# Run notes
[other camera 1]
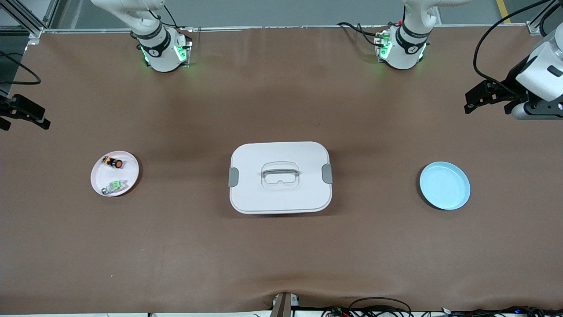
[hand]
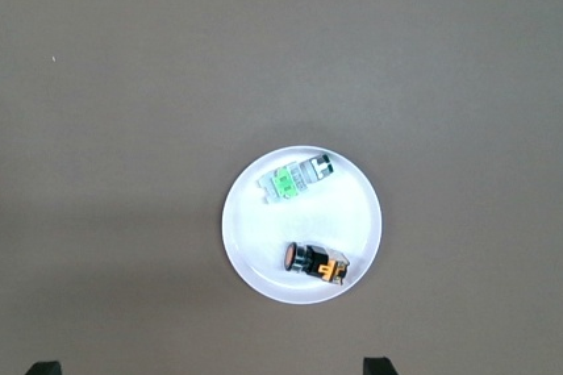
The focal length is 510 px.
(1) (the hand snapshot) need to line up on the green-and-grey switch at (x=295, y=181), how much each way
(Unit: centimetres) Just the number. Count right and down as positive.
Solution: (+7.0, -1.5)
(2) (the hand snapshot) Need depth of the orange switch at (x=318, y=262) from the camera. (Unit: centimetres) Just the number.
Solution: 57.3
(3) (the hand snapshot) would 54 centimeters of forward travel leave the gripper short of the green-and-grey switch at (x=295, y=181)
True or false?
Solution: False
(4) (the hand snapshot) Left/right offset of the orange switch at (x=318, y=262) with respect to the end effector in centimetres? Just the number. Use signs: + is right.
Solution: +9.6
